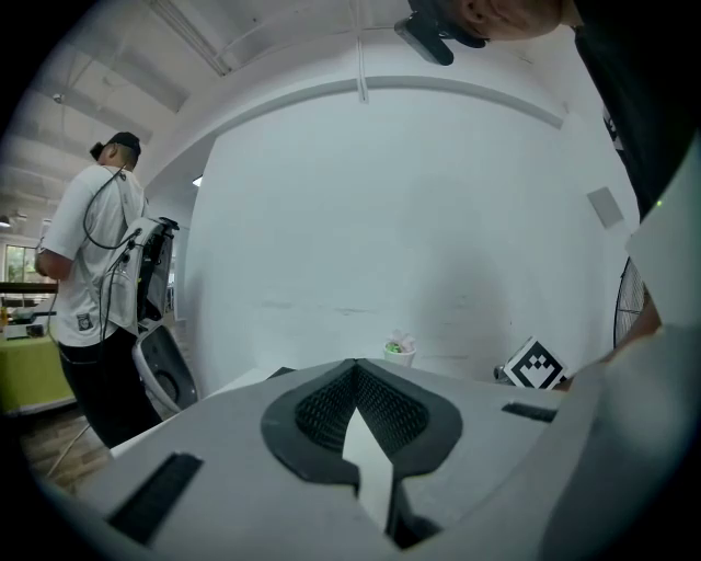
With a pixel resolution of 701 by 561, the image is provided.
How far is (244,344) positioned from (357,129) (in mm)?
1065

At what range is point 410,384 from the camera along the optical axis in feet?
0.224

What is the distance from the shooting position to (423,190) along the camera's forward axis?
515mm

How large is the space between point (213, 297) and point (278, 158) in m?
0.749

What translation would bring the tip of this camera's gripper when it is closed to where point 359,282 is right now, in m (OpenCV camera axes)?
(0.018, -0.042, 0.439)

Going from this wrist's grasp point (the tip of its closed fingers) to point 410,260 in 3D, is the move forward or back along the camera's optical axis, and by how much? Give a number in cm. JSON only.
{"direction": "forward", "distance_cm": 41.0}

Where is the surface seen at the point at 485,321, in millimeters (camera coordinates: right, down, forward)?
(456, 146, 466)

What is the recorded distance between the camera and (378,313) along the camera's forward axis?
1.754 feet

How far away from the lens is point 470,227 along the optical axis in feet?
1.584

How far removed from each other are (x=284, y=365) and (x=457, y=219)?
84.8 centimetres

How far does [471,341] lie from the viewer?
47.3 cm

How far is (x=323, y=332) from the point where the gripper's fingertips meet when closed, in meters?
0.491

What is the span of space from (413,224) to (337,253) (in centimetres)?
27.6

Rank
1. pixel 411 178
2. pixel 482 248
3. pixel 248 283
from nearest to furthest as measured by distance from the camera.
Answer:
pixel 482 248 → pixel 411 178 → pixel 248 283

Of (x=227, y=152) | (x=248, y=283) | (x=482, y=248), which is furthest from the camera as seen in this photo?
(x=227, y=152)

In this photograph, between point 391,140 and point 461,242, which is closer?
point 461,242

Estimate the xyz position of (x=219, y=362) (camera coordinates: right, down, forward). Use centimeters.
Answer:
(-69.5, 43.8, 67.8)

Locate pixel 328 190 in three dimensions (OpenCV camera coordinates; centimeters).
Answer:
(-9.1, -33.7, 58.1)

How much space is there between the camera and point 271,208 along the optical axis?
628 mm

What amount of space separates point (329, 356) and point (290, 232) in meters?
0.486

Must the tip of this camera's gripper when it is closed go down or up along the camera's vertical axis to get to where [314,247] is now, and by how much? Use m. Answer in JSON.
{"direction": "up", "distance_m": 0.168}

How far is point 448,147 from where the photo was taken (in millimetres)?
497

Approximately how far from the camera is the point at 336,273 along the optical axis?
0.564m

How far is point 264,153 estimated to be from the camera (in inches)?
25.75

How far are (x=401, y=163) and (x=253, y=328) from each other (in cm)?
88.4

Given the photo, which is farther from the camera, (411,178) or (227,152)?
(227,152)

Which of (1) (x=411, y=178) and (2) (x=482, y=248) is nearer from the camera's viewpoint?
(2) (x=482, y=248)
